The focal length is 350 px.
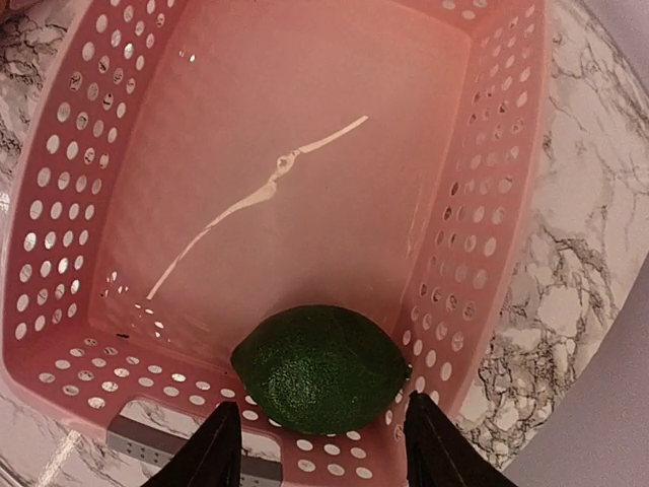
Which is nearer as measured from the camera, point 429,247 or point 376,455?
point 376,455

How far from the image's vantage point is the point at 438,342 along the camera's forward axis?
0.522ft

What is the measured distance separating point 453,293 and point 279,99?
143 mm

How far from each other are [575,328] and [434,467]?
0.250m

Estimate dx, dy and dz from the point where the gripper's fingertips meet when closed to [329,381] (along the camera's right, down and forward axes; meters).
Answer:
(0.005, 0.011, 0.053)

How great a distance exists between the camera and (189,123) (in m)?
0.188

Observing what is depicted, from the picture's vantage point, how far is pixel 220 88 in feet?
0.618

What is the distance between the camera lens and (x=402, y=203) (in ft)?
0.669

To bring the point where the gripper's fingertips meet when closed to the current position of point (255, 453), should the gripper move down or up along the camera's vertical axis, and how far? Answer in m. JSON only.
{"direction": "down", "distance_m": 0.048}

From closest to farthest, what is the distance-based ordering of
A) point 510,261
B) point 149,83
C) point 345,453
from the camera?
point 510,261 < point 345,453 < point 149,83

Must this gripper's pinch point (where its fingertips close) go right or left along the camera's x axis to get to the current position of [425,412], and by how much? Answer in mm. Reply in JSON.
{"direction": "right", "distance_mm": 28}

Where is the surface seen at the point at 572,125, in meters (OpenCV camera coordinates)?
(0.207, -0.093, 0.219)

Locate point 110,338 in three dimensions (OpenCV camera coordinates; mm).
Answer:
(-127, 60, 184)

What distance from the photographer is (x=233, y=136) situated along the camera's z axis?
191 mm

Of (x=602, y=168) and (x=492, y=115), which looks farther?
(x=602, y=168)

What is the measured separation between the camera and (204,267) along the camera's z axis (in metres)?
0.194

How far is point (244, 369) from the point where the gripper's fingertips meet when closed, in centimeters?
7.3

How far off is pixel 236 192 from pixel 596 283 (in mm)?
297

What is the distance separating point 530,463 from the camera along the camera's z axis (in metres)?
0.236

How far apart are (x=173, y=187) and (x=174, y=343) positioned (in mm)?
93

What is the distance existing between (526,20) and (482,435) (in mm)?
292

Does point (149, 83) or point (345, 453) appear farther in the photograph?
point (149, 83)

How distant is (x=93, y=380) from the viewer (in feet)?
0.464

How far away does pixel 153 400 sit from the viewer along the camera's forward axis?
15.1 cm

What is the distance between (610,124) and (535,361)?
221mm

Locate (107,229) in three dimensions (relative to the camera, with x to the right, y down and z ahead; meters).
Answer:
(-0.126, -0.007, 0.186)

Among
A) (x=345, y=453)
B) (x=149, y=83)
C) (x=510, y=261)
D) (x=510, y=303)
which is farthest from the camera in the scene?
(x=510, y=303)
